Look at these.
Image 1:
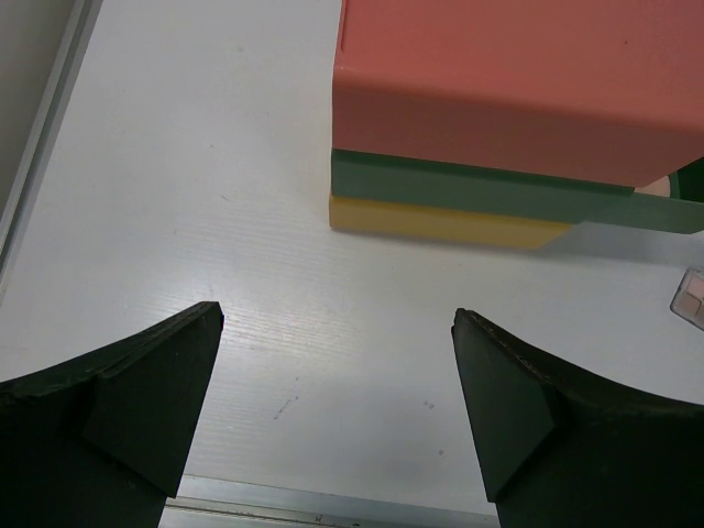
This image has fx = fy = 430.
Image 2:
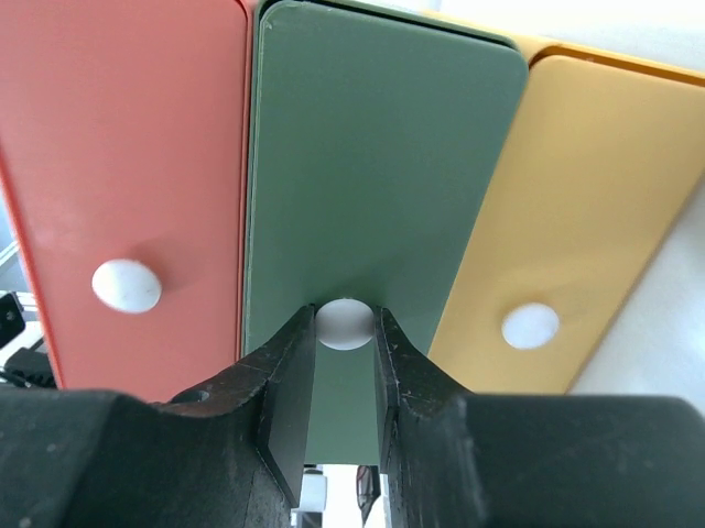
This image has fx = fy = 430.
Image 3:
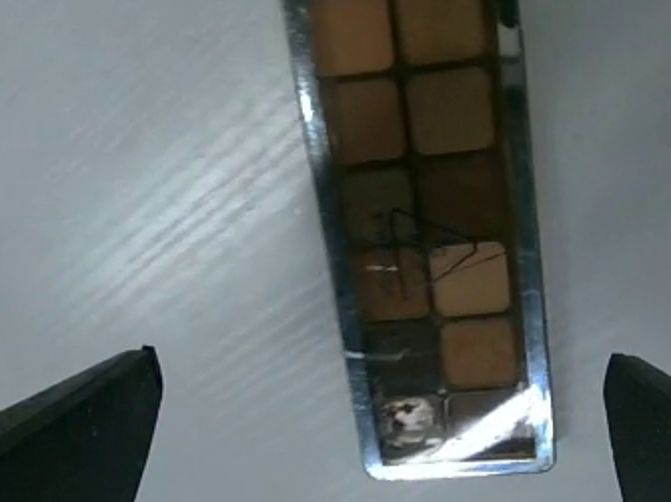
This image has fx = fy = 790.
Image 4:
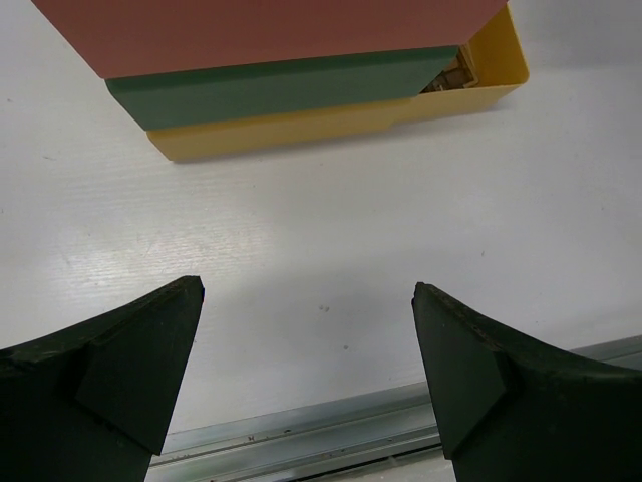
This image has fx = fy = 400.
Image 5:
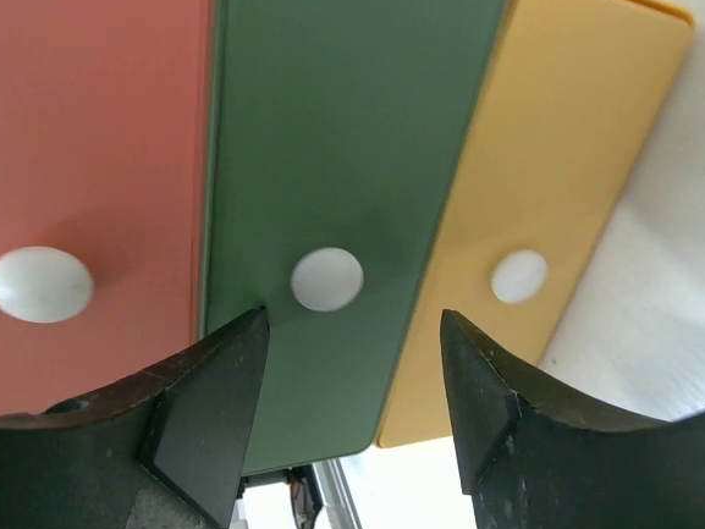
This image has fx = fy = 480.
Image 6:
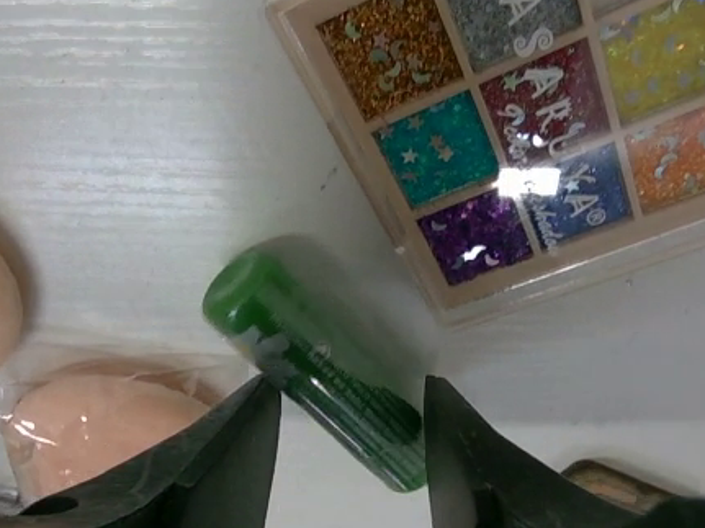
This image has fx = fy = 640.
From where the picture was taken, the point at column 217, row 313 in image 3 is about 0.220 m away.
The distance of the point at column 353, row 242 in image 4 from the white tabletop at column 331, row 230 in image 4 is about 0.023 m.
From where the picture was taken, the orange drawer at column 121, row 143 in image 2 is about 0.123 m away.
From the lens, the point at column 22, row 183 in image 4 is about 0.322 m away.
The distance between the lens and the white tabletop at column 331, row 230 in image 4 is 0.360 m.
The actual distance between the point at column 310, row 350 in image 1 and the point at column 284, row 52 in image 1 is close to 0.310 m.
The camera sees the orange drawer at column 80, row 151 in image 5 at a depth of 0.110 m.
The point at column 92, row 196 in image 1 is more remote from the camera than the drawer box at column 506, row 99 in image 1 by 0.202 m.
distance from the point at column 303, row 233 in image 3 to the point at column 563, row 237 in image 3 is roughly 0.067 m
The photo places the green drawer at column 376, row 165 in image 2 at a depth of 0.121 m.
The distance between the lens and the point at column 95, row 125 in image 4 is 0.334 m.
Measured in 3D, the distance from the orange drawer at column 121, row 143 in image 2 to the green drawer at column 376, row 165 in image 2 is 0.074 m.
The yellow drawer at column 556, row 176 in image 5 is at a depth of 0.157 m.
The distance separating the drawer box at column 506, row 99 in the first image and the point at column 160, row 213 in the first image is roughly 0.324 m.
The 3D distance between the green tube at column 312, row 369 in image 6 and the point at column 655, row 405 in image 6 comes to 0.091 m.
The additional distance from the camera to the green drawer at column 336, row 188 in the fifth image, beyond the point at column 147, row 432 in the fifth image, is 0.062 m.
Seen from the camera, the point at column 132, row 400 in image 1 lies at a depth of 0.092 m.
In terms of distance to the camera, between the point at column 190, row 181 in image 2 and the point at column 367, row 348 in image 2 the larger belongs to the point at column 367, row 348 in image 2.
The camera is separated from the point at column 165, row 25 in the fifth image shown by 0.102 m.
